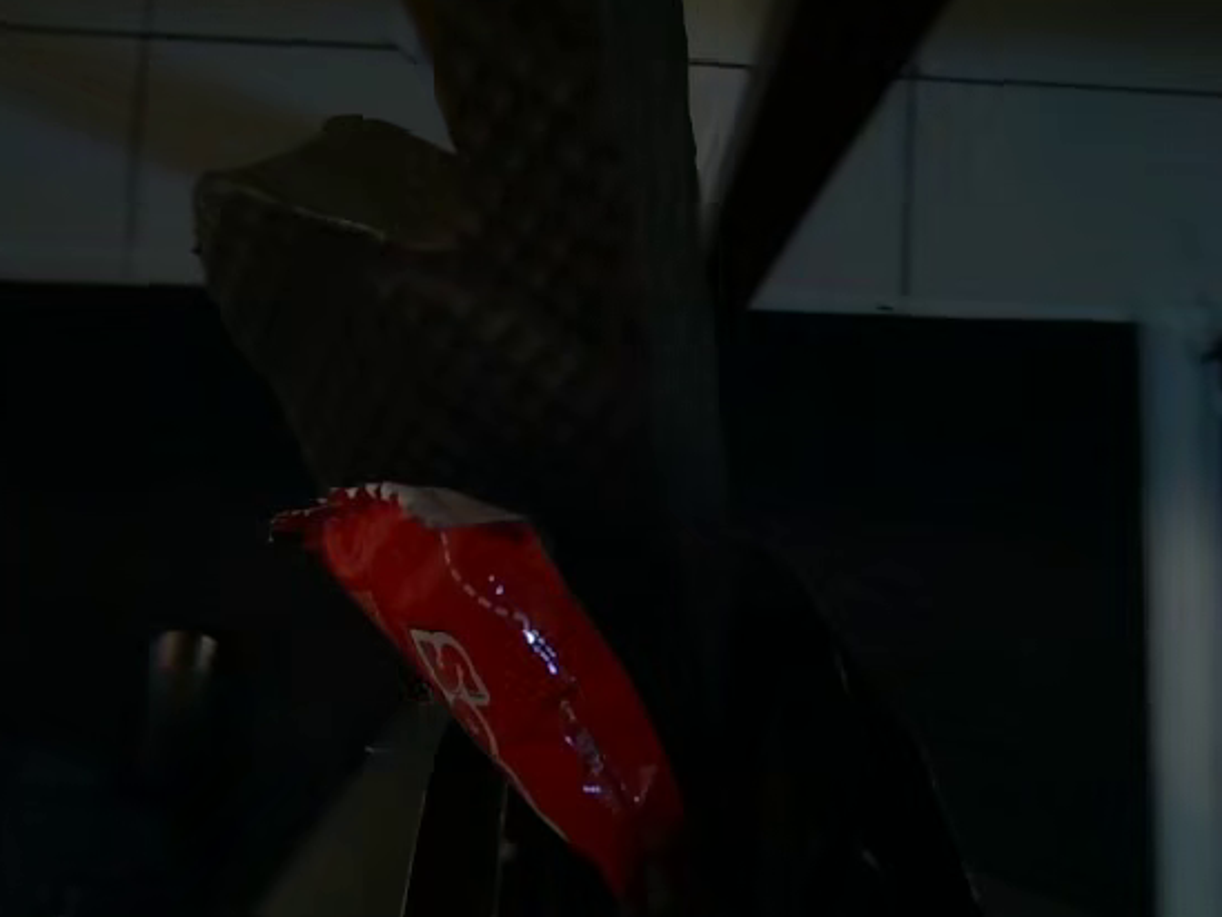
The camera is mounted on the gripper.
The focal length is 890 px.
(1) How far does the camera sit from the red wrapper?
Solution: 5.7 cm
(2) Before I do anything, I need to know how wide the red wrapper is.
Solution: 1.1 cm
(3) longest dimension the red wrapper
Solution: 3.2 cm
